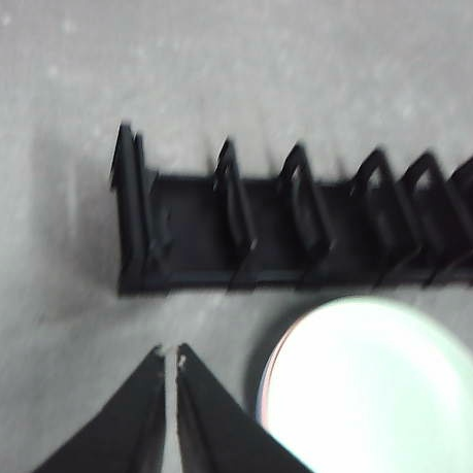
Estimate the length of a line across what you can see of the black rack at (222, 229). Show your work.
Real span: about 12.1 cm
Edges: (302, 145), (302, 286)
Span in the image = 286 - 145 = 141 px
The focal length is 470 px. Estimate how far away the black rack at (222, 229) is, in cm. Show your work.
Depth = focal length * real span / span in the image = 470 * 12.1 / 141 = 40.3 cm
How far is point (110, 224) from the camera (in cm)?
41.1
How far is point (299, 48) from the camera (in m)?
0.587
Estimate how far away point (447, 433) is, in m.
0.384
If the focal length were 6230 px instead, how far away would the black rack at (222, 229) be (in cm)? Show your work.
Depth = focal length * real span / span in the image = 6230 * 12.1 / 141 = 534.6 cm
